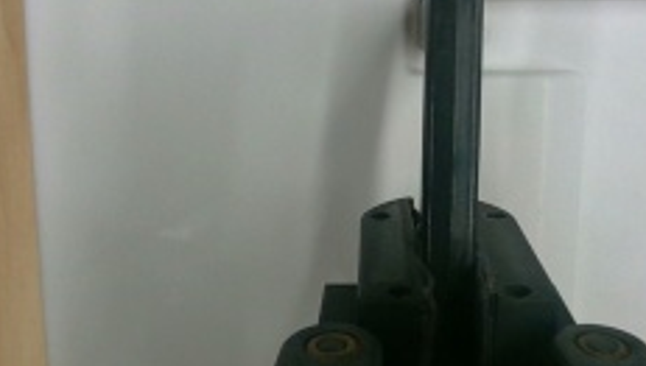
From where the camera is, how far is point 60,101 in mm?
350

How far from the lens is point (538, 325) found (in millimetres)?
76

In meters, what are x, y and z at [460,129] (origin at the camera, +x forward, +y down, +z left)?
(0.087, -0.008, -0.020)

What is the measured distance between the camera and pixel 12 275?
0.365m

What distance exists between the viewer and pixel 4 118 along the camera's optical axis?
0.362 m

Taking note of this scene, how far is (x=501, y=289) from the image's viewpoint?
0.264ft

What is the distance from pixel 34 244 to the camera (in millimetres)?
361

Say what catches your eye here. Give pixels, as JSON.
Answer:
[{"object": "lid", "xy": [199, 104]}, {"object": "handle", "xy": [448, 65]}]

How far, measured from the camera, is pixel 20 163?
361 millimetres

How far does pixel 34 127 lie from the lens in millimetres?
356
